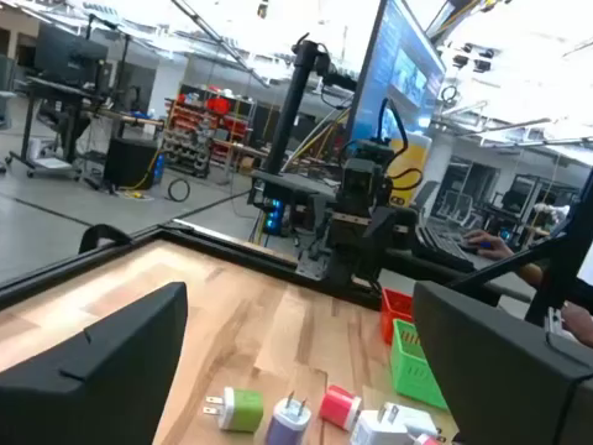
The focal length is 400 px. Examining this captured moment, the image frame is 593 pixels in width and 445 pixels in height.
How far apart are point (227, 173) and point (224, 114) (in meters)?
0.70

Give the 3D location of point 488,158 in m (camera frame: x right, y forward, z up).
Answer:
(2.112, 4.587, 0.705)

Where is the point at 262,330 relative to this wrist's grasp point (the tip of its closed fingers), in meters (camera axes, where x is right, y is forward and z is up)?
(-0.050, 0.439, -0.129)

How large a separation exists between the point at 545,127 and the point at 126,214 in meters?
4.45

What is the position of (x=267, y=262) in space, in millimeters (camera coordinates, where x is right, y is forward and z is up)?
(-60, 791, -79)

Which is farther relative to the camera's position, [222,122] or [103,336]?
[222,122]

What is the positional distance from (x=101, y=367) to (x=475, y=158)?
5.04m

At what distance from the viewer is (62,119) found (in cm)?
399.7

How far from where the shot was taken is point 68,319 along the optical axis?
0.42m

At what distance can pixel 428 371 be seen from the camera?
500 millimetres

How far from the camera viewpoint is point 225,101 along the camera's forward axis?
4.59 metres

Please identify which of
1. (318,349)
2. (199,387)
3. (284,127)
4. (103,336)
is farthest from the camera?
(284,127)

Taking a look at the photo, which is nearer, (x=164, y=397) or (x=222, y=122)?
(x=164, y=397)

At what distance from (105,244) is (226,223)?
318.8cm

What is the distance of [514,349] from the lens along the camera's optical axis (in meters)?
0.07

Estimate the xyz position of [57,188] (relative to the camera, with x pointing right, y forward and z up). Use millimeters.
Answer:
(-2353, 3748, 336)

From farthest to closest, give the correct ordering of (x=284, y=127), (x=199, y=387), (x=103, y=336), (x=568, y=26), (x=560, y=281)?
(x=568, y=26)
(x=284, y=127)
(x=560, y=281)
(x=199, y=387)
(x=103, y=336)

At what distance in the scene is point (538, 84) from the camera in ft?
14.48

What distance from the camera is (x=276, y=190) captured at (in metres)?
1.17

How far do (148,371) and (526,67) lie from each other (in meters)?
5.25

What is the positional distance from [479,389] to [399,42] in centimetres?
111.0

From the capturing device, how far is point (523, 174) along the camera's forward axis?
448.9 centimetres

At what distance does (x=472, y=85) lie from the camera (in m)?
4.59

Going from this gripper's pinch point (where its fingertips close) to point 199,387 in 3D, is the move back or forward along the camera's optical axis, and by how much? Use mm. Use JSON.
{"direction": "forward", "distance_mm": 279}

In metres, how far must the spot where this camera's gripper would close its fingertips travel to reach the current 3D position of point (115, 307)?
0.45

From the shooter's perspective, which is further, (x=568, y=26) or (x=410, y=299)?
(x=568, y=26)

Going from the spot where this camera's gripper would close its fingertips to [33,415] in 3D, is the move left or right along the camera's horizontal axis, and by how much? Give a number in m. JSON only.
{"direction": "left", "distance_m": 0.033}
